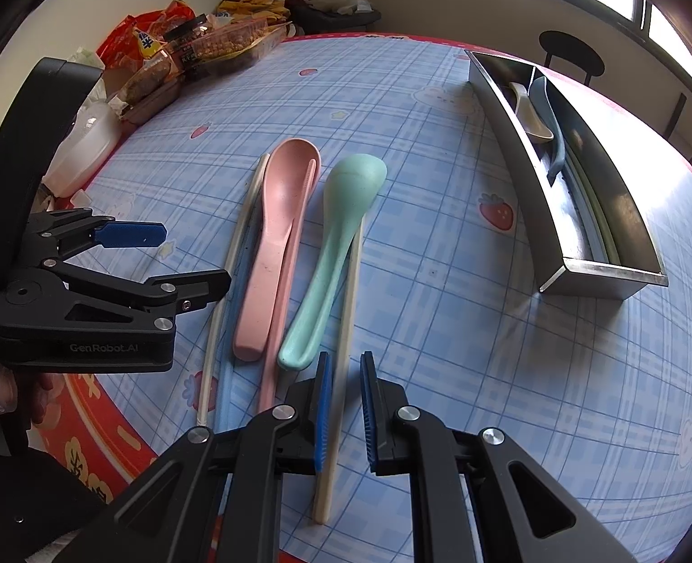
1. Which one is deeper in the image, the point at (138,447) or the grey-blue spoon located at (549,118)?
grey-blue spoon located at (549,118)
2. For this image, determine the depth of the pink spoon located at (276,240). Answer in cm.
15.1
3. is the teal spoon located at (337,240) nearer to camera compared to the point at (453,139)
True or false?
True
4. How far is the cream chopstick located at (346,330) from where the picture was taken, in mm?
137
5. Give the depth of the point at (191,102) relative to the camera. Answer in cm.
33.2
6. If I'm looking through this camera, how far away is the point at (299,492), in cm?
10.7
